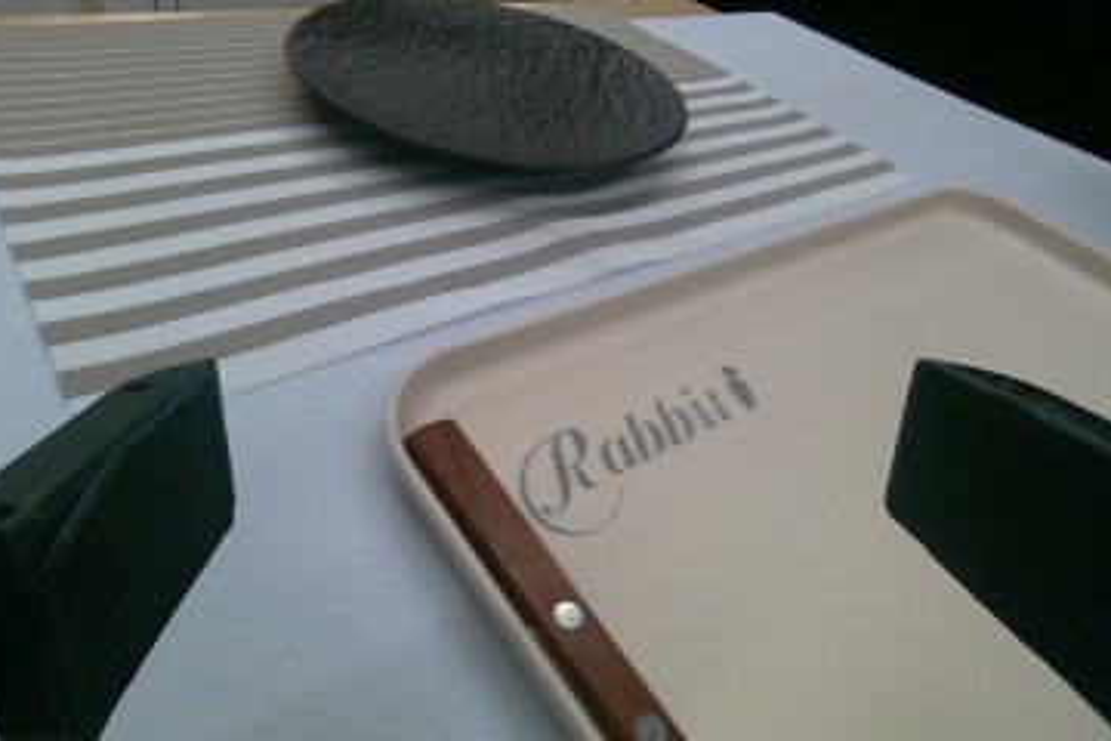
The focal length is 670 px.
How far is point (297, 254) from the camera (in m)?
0.245
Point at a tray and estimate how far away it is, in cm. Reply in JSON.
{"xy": [794, 625], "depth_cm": 17.1}
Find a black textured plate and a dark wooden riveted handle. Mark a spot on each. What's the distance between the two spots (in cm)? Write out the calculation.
Black textured plate: at (489, 84), depth: about 36.7 cm
Dark wooden riveted handle: at (609, 686), depth: about 14.0 cm
Gap in the image plane: about 22.5 cm
Depth gap = 36.7 - 14.0 = 22.7 cm
Distance = sqrt(gap in the image plane^2 + depth gap^2) = sqrt(22.5^2 + 22.7^2) = 32.0 cm
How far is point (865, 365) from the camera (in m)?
0.252
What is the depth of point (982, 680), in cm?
16.9
